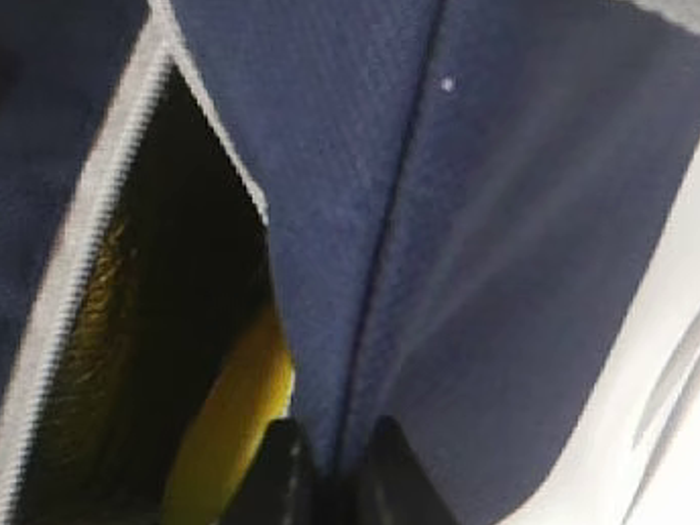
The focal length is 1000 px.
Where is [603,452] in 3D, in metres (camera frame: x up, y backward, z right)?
(-0.062, -0.325, 0.082)

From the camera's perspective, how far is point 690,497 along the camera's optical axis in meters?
0.32

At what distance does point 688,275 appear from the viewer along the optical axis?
0.32 metres

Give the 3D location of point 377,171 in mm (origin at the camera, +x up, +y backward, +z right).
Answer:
(9, -100, 3)

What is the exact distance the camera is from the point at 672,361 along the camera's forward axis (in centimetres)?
31.9

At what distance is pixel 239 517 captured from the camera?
93 millimetres

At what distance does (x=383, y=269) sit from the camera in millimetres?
102

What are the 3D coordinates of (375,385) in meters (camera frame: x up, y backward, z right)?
(-0.013, -0.104, 0.003)

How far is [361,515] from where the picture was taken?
96 millimetres

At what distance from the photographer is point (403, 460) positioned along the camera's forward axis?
0.10 metres

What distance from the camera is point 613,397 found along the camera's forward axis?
32.4cm

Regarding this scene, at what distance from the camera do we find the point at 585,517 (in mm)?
326
